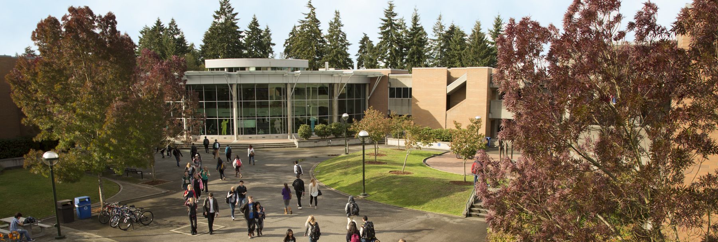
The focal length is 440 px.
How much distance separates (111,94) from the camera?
19.6m

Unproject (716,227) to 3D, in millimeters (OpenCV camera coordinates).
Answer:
(5327, 1581, 6551)

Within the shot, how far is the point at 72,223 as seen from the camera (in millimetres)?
17312

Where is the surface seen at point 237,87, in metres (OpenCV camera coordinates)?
(-11.94, -3.32, 43.09)

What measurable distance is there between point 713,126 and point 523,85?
290cm

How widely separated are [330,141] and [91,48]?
23.9 m

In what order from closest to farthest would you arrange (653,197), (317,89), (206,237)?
(653,197) < (206,237) < (317,89)

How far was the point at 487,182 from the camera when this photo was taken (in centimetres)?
913

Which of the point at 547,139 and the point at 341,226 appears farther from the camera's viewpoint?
the point at 341,226

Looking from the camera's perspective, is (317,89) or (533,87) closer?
(533,87)

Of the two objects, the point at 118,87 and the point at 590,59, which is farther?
the point at 118,87

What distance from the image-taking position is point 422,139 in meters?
28.1

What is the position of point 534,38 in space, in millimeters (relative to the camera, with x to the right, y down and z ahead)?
(3084, -1449, 7719)

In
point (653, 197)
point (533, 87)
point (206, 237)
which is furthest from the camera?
point (206, 237)

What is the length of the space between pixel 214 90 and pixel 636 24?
40526 mm

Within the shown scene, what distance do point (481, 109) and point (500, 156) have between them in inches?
537

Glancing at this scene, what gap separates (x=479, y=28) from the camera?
74.3 meters

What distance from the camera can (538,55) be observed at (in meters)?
7.78

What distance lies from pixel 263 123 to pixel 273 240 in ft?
99.9

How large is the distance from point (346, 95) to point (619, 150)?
136 feet

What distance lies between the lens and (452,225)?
658 inches

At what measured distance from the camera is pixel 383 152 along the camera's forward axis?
35375 mm

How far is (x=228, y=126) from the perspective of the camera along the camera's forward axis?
144ft
